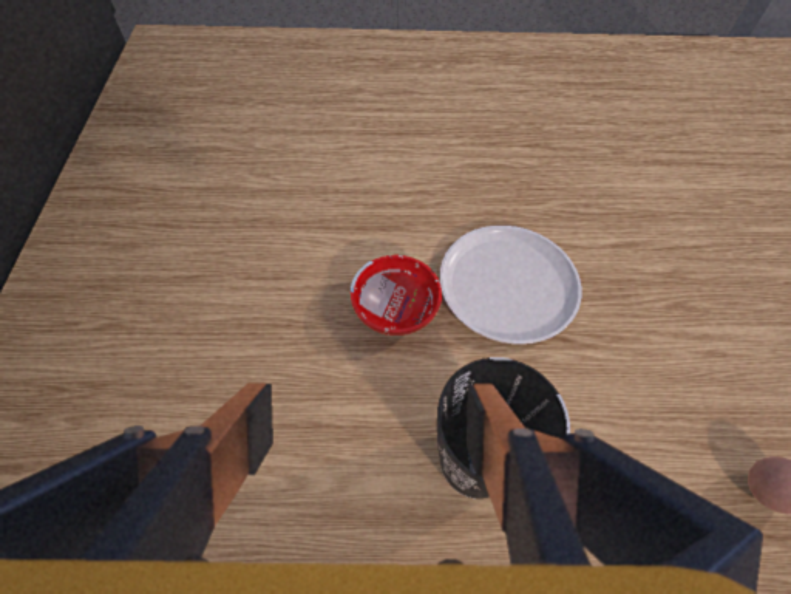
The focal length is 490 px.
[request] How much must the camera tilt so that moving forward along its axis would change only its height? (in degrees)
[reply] 32 degrees
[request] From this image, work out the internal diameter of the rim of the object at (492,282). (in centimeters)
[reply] 13 centimetres
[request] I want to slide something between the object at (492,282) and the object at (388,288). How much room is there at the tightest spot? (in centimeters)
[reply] 1 centimetre
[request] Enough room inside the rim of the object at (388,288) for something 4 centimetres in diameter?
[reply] yes
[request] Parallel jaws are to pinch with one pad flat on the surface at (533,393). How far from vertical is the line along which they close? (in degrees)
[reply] 85 degrees
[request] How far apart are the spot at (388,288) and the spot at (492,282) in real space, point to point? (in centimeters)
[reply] 10 centimetres
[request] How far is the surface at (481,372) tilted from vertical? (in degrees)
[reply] 5 degrees
